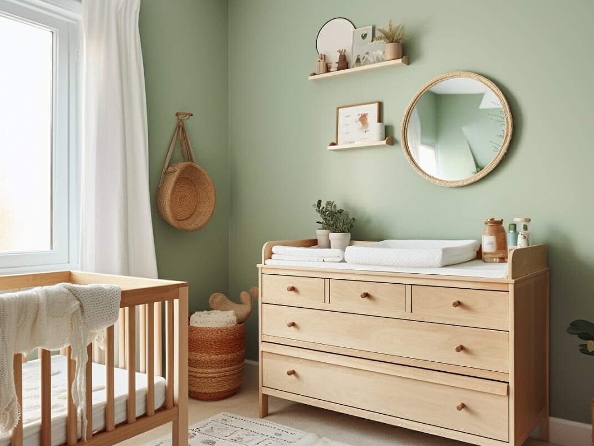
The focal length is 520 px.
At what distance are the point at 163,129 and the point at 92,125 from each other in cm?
50

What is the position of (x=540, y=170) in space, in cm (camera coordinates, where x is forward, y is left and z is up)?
(228, -107, 23)

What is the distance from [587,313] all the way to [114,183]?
7.24 ft

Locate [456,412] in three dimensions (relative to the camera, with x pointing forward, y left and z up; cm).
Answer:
(199, -61, -73)

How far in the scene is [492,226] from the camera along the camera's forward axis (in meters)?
2.23

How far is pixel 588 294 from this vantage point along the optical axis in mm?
2180

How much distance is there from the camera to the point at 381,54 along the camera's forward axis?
2.65 m

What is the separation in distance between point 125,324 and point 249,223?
1.20 m

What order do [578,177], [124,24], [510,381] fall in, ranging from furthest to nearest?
[124,24] > [578,177] > [510,381]

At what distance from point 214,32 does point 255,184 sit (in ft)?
3.17

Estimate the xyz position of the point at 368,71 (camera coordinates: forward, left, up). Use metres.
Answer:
(2.74, -0.38, 0.80)

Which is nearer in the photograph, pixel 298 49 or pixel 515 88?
pixel 515 88

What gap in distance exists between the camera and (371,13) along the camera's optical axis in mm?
2730

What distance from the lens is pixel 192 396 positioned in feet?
9.18

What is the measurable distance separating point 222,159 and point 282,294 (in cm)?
118

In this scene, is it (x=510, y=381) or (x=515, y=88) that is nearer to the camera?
(x=510, y=381)

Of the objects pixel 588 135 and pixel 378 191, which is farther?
pixel 378 191

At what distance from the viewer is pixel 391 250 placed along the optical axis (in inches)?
83.6

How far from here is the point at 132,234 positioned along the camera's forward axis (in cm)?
260

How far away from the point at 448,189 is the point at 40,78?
1988 millimetres

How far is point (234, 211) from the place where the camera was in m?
3.30

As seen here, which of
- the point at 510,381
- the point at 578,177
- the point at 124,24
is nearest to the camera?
the point at 510,381

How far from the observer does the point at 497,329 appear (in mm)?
1878
